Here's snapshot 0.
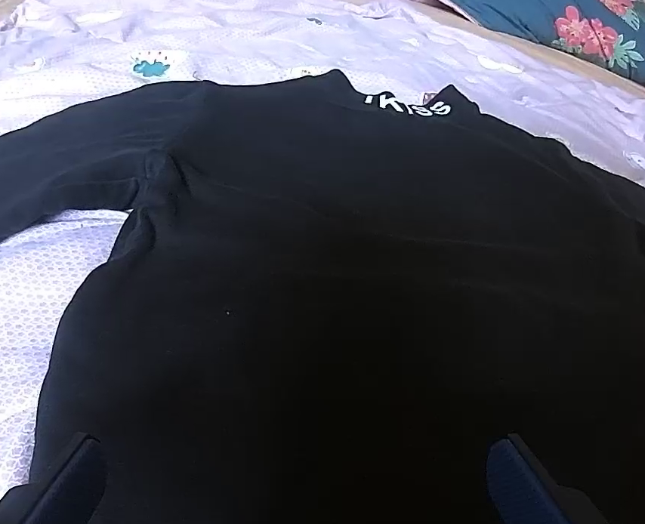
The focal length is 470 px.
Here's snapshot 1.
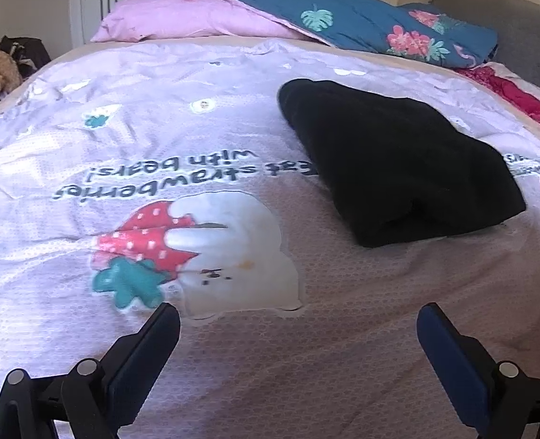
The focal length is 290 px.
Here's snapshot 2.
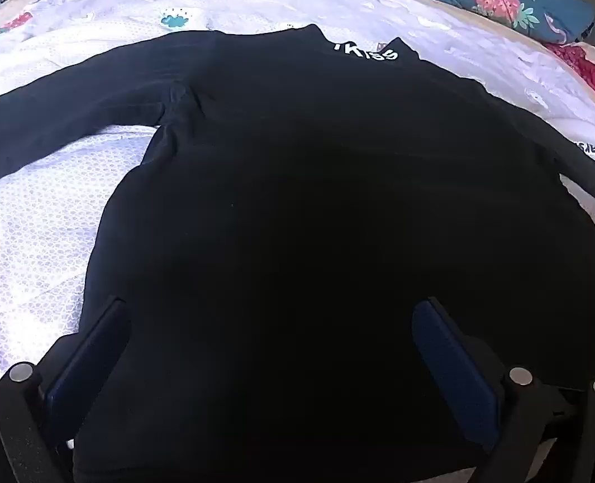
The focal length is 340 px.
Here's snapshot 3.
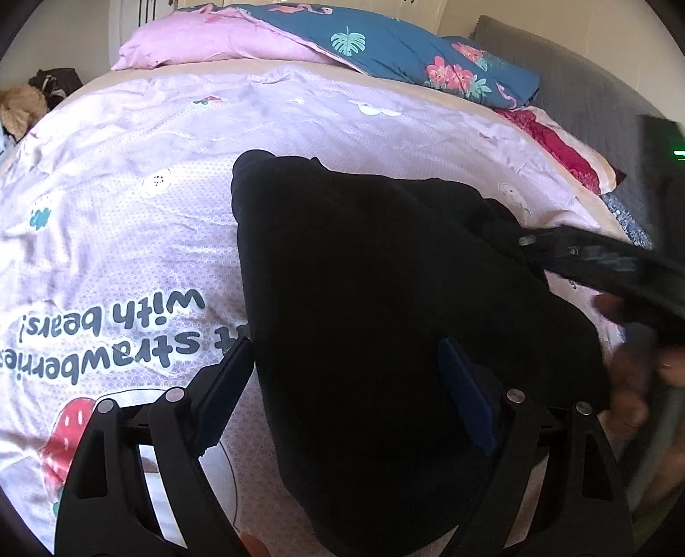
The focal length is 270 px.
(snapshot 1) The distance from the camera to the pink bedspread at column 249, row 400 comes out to 13 cm.
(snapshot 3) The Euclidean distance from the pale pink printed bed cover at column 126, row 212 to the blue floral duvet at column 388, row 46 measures 89 cm.
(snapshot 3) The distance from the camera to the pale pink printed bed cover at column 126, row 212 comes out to 18 cm.
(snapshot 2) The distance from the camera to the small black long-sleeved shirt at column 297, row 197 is 21 cm.
